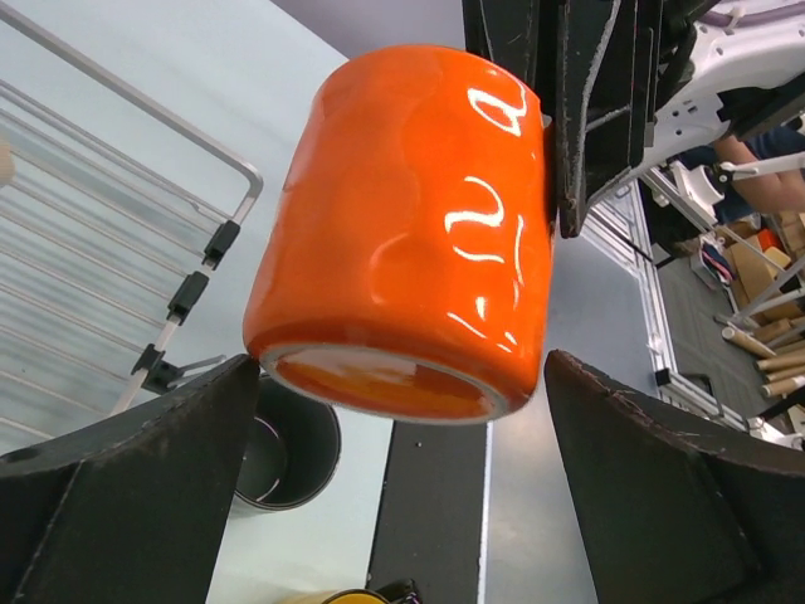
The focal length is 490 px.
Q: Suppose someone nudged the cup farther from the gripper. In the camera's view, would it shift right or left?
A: left
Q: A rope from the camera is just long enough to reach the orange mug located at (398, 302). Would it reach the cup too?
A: no
